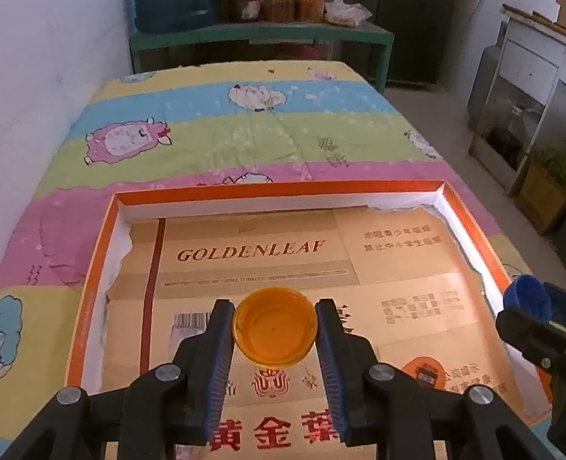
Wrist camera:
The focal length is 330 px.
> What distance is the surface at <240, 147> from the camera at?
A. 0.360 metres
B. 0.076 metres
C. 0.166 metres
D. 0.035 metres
A. 0.360 metres
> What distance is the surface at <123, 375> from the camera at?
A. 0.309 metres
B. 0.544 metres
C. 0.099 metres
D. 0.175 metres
D. 0.175 metres
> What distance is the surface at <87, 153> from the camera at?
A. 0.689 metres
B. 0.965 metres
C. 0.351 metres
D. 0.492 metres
C. 0.351 metres
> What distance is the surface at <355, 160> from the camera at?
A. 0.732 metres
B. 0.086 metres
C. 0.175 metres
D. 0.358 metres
D. 0.358 metres
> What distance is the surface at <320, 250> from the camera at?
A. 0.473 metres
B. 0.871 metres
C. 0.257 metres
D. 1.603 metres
C. 0.257 metres
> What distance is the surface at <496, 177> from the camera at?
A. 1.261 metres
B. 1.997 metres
A. 1.261 metres
